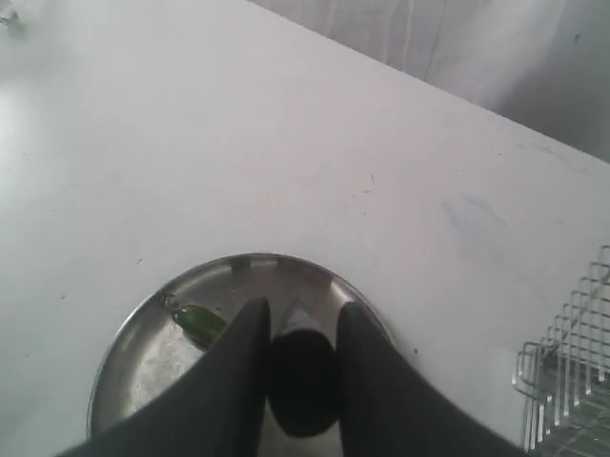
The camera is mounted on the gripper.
(1) The point at [246, 244] is less than 38 centimeters from camera, true? (Y/N)
Solution: N
(2) Report the point-to-point distance between the point at [90, 262] and the point at [106, 190]. Answer in centimeters.
Solution: 10.0 centimeters
(3) Range to the point at [90, 262], in centimeters?
Solution: 49.8 centimeters
(4) the depth at the point at [509, 421], in centimeters?
Solution: 37.9 centimeters
(5) i need the depth for the point at [448, 188]
Answer in centimeters.
Solution: 53.5 centimeters
(6) Camera-to-point at [23, 228] range, in centimeters?
Solution: 53.1 centimeters
(7) How far does the point at [23, 228] sit from the point at [448, 188], in centimeters?
Solution: 48.0 centimeters
(8) What's the depth to the point at [155, 253], in centimeters?
Solution: 50.0 centimeters
